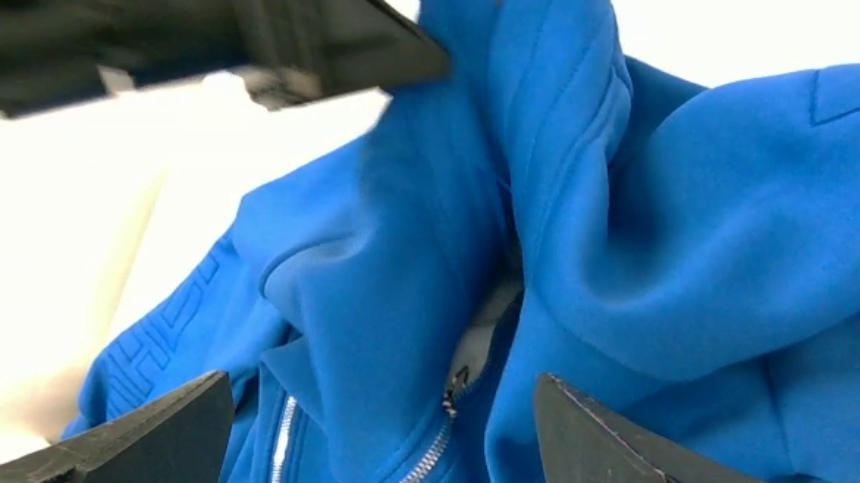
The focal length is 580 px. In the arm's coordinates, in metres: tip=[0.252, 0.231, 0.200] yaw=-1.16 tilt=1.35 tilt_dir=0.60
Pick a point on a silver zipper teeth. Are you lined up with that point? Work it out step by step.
Silver zipper teeth: pixel (283, 435)
Going straight down, the gripper lands at: (623, 466)
Gap right in the picture ≈ -0.190 m
Gap up in the picture ≈ 0.030 m
Picture right, in the arm's axes = (cos(yaw), sin(yaw)) = (cos(-1.16), sin(-1.16)) = (0.399, -0.917)
Picture up, in the arm's axes = (-sin(yaw), cos(yaw)) = (0.917, 0.399)
Move = gap right × picture right + gap up × picture up = -0.190 × (0.399, -0.917) + 0.030 × (0.917, 0.399) = (-0.048, 0.186) m
New position = tip + move = (0.252, 0.231) + (-0.048, 0.186) = (0.204, 0.417) m
Length of the move = √((-0.048)² + 0.186²) = 0.192 m
Lined up (within 0.02 m)? 0.192 ≥ 0.02, so no
